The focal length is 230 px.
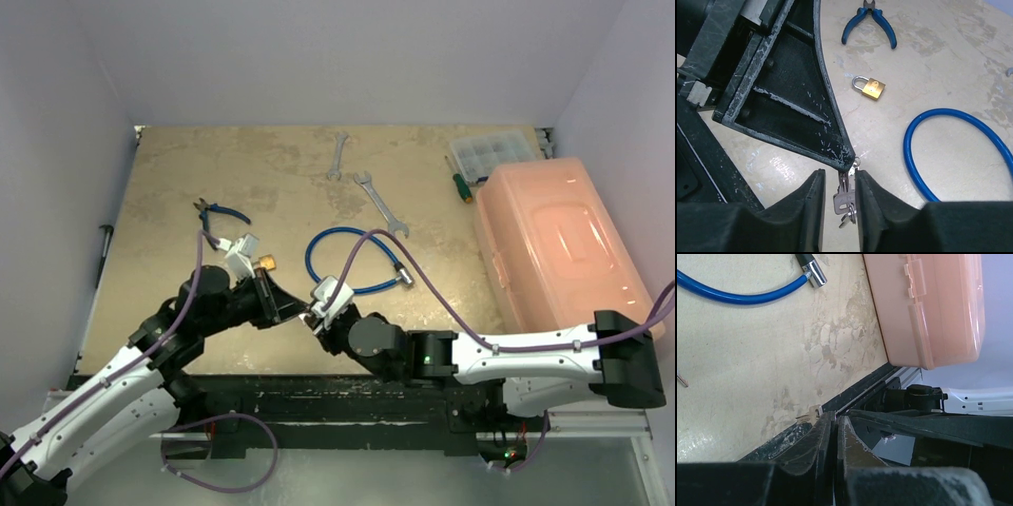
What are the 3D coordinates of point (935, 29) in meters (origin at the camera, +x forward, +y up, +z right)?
(0.518, 0.219, 0.205)

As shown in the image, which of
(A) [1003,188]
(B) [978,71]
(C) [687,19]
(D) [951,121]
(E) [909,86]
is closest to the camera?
(C) [687,19]

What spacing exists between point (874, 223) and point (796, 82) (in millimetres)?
90

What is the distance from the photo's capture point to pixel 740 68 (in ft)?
0.360

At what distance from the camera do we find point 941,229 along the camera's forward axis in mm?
32

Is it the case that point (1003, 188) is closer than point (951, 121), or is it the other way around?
point (1003, 188)

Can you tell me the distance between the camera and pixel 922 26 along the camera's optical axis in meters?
0.520

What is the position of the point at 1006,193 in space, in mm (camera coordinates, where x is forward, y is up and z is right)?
(340, -101, 244)

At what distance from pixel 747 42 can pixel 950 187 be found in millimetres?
333

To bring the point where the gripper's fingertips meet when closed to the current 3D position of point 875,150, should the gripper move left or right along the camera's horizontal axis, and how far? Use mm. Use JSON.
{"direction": "right", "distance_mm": 51}

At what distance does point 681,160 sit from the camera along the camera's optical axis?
0.317 metres

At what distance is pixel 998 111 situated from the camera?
41.5 centimetres

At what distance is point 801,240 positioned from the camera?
6.4cm

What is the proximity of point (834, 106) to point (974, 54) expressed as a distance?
1.546ft

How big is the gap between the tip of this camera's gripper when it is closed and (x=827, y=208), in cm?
18.5

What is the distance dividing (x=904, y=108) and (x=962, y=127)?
0.103 metres

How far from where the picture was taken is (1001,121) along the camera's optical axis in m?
0.406

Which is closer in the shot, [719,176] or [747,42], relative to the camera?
[747,42]

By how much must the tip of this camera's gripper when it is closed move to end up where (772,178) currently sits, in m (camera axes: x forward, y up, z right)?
(0.178, -0.048, -0.102)

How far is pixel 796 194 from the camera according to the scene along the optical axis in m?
0.096

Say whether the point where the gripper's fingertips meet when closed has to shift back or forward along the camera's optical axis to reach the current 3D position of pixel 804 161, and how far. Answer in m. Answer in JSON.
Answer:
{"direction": "forward", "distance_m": 0.193}

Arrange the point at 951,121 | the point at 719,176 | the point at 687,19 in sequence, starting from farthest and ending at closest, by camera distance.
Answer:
the point at 951,121, the point at 719,176, the point at 687,19

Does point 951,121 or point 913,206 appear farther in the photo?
point 951,121

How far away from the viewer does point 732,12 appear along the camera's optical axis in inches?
3.83

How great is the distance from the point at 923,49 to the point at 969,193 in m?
0.301

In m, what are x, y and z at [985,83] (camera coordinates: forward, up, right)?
(0.448, 0.084, 0.275)

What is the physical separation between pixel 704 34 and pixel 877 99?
326 mm
